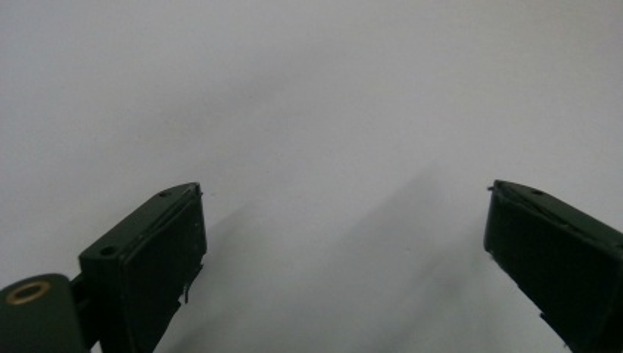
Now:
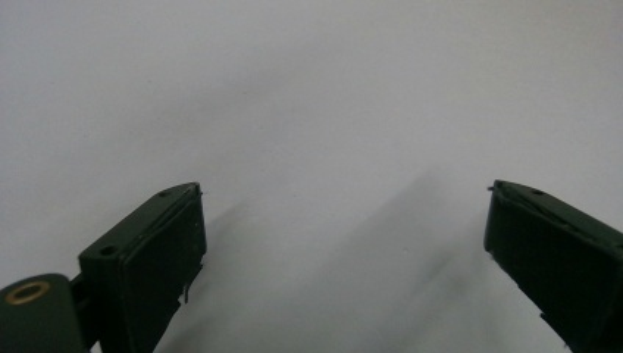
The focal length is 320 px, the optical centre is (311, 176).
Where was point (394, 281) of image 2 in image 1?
[395, 280]
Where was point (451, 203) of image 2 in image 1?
[451, 204]
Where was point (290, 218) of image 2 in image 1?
[294, 219]
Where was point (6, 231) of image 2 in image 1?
[21, 232]
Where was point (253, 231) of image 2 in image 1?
[258, 232]
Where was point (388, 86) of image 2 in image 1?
[390, 89]
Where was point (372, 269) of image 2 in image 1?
[374, 269]
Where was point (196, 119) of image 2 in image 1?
[202, 123]
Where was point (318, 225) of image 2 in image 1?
[321, 226]
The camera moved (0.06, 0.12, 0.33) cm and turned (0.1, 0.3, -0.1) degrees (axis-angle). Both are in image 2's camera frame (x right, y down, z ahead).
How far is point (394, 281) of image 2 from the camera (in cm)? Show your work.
Same point in image 1: (395, 280)
Lens distortion: small
Corrected for the turn = (395, 280) rotated by (-0.1, -0.3, 0.1) degrees = (393, 281)
Parallax in x = 393 - 394 = -1 px, too small to triangulate
Estimated depth ≈ 10.8 cm
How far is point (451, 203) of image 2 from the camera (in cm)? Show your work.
Same point in image 1: (451, 204)
Lens distortion: small
Corrected for the turn = (451, 204) rotated by (-0.1, -0.3, 0.1) degrees = (449, 205)
Parallax in x = 449 - 451 = -2 px, too small to triangulate
Estimated depth ≈ 12.1 cm
